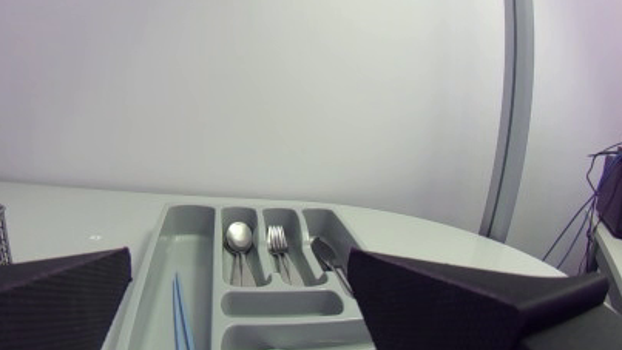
shallower of point [452, 215] and point [260, 30] = point [260, 30]
point [311, 162] distance to camera = 32.3 inches
point [300, 299] camera distance = 14.2 inches
estimated depth of point [121, 258] = 3.3 inches
Euclidean point [381, 37]–point [121, 258] = 31.7 inches
point [73, 68] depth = 25.5 inches
lens-to-point [381, 37] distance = 30.6 inches
